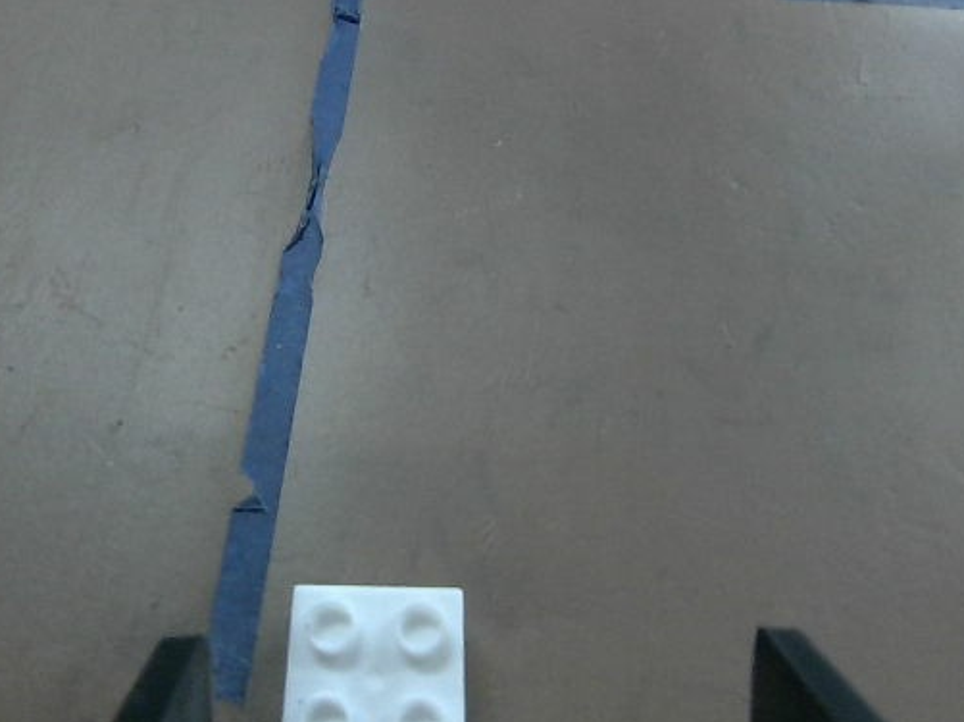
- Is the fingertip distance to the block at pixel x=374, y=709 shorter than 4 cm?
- Yes.
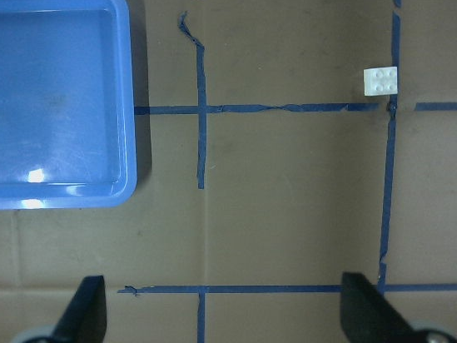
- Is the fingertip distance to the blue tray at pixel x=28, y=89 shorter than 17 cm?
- No.
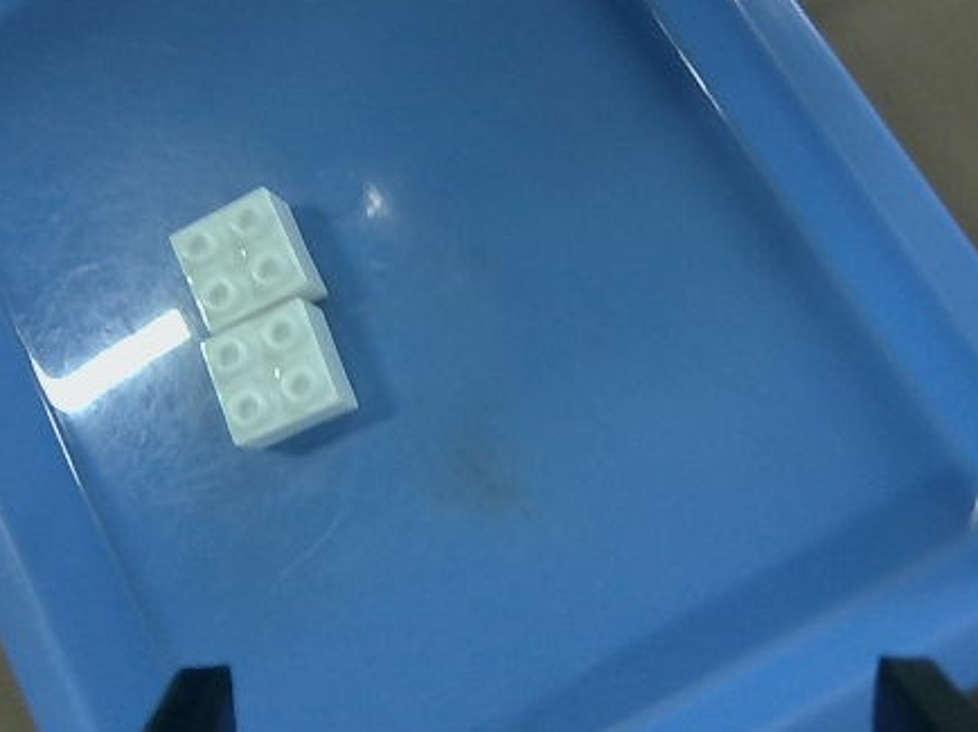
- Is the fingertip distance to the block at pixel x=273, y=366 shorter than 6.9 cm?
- No.
